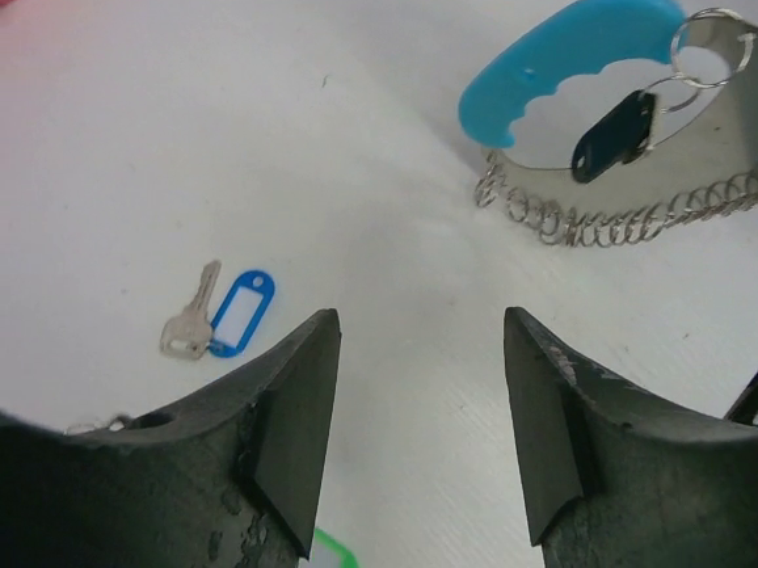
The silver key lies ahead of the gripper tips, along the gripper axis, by 0.052 m.
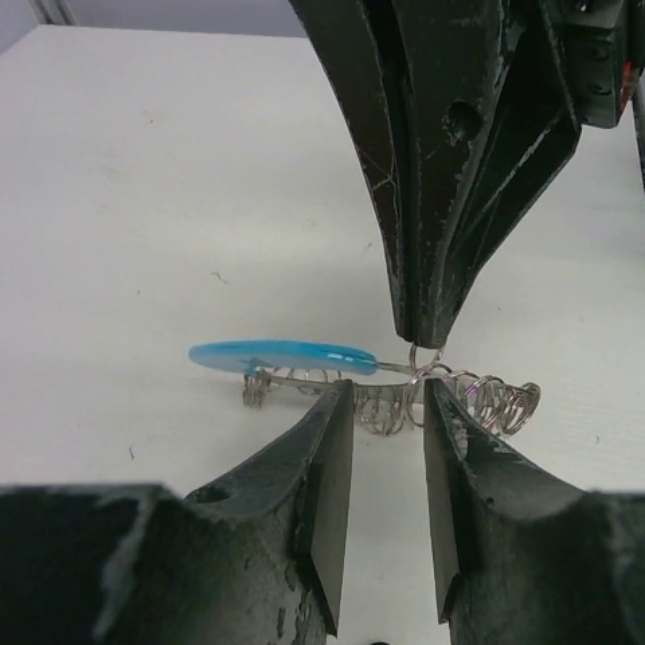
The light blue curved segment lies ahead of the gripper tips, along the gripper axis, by 0.021 m.
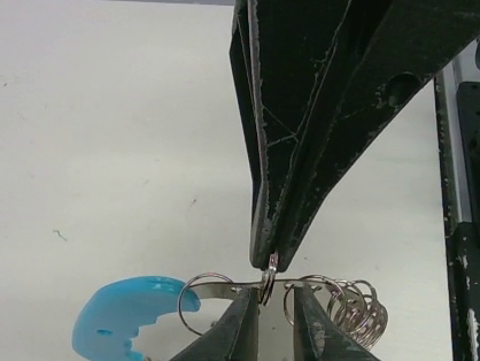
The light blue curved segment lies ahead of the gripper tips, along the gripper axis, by 0.008 m.
